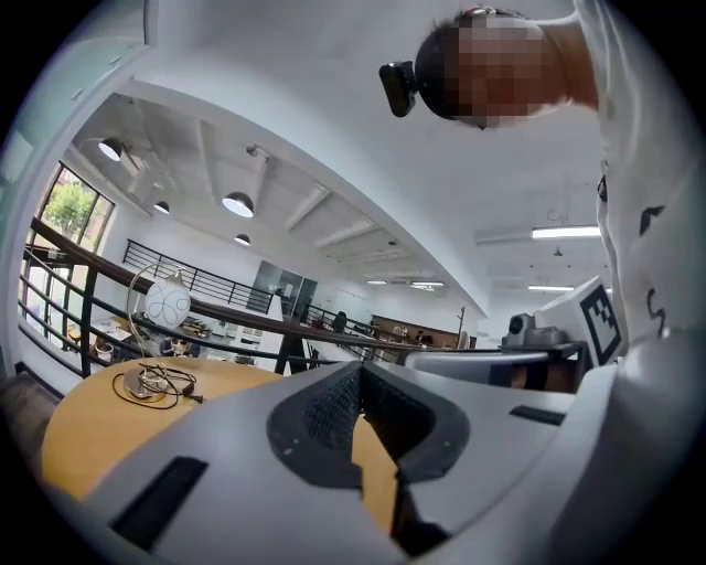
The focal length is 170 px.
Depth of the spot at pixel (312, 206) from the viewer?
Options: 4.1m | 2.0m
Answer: 4.1m
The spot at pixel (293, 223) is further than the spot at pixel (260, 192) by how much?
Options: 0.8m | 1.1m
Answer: 1.1m
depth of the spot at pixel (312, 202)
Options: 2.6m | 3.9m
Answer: 3.9m
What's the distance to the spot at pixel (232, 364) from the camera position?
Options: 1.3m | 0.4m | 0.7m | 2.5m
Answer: 0.7m
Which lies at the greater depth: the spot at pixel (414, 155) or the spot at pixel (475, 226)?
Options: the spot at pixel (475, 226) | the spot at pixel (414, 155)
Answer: the spot at pixel (475, 226)
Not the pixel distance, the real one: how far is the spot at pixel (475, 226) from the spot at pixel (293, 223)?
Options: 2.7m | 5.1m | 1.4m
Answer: 5.1m
